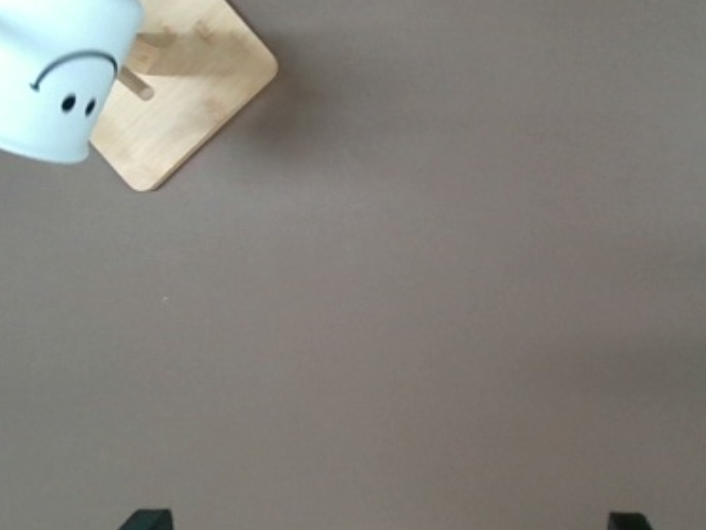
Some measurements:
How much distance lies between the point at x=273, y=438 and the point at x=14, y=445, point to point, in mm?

235 millimetres

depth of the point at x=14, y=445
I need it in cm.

68 centimetres from the camera.

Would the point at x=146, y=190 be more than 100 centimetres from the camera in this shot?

No

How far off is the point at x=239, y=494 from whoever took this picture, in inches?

About 26 inches from the camera.

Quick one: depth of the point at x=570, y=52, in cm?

57 centimetres, roughly.

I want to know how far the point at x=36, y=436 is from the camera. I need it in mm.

Looks like 678 millimetres.

